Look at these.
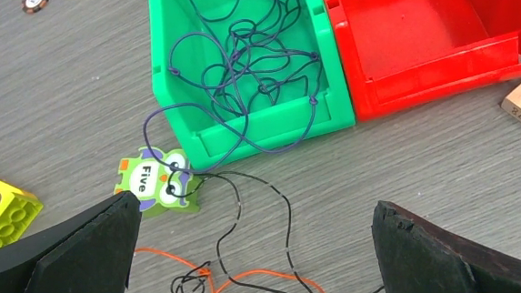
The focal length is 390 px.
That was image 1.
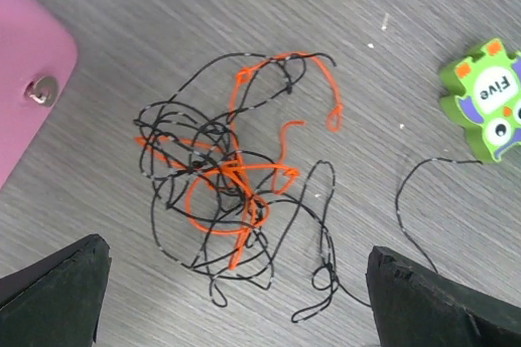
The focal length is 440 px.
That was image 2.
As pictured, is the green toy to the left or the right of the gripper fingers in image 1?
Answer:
Left.
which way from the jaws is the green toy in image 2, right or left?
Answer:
Right.
